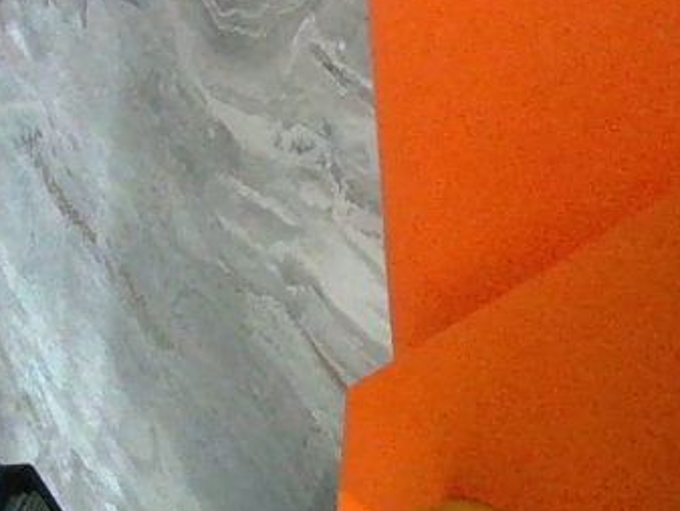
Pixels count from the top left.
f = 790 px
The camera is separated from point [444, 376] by 86 mm.
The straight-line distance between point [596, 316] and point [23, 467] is 143 mm.
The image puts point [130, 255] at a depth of 232 mm.
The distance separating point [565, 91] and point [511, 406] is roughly 34 mm.
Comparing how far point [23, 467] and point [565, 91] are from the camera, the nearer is point [565, 91].
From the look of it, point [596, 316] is 74 mm from the camera.
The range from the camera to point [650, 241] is 71 mm.
